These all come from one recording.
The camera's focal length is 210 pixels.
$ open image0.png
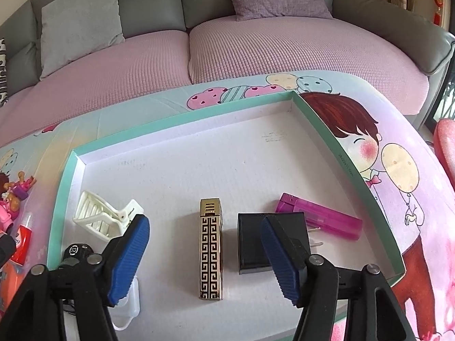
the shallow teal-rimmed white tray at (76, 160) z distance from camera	9 inches
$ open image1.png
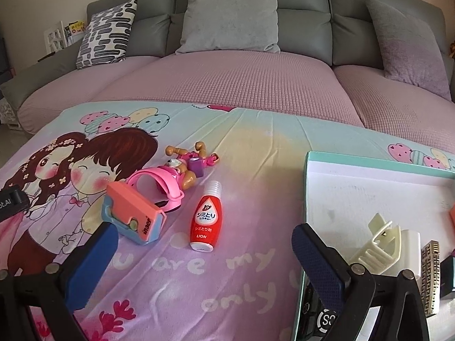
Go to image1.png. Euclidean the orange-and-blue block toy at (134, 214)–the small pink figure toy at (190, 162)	3 inches
